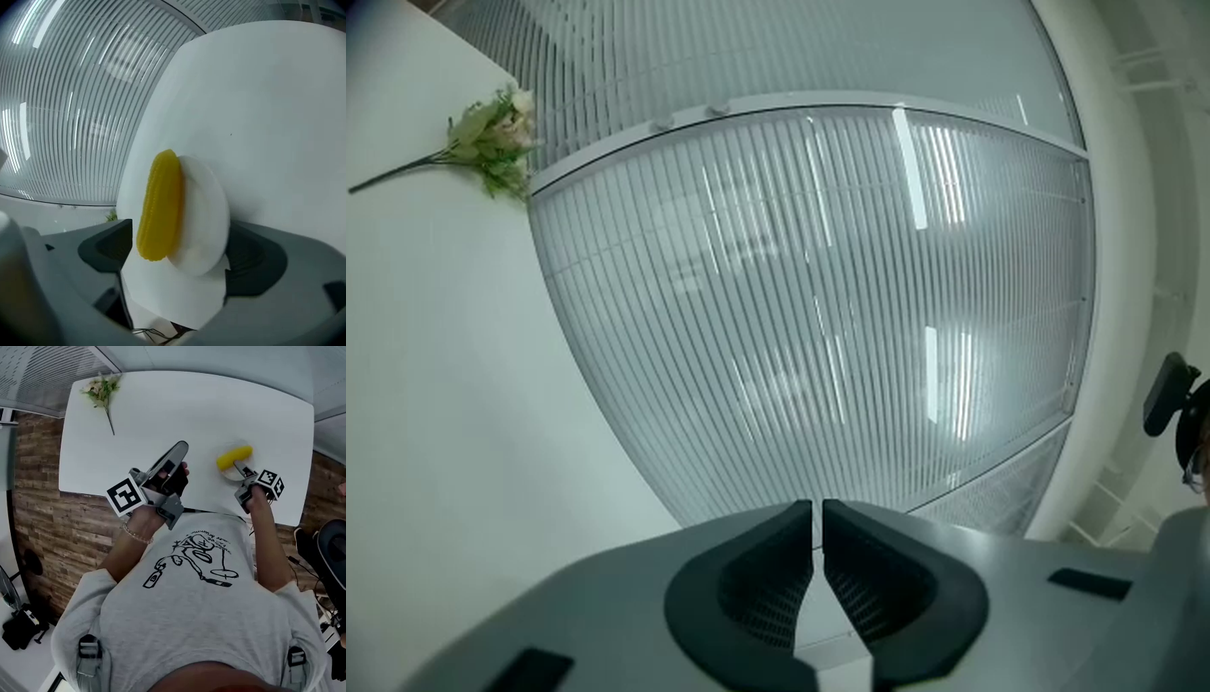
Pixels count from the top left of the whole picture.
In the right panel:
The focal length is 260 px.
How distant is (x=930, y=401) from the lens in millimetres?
578

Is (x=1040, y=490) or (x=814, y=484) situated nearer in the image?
(x=814, y=484)

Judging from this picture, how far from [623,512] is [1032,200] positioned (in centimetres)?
123.9

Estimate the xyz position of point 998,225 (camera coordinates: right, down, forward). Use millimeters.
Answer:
(522, -321, 479)

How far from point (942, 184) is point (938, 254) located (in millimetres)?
157

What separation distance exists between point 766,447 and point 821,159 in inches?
23.53

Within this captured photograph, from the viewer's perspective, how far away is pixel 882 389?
1.814 ft

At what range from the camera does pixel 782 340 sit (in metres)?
0.50

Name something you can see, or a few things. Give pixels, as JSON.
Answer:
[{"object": "flowers", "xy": [485, 126]}]

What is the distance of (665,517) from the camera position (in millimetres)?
533

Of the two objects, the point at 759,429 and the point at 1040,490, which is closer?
the point at 759,429

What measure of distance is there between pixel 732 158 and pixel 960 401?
30.33 inches

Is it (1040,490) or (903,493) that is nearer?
(903,493)

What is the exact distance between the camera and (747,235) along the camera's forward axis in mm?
448

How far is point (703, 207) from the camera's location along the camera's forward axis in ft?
1.41

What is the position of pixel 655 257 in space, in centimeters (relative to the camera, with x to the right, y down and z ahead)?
(-21.6, -15.8, 44.0)

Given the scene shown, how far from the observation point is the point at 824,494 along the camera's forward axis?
609 mm

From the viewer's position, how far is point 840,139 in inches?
16.29
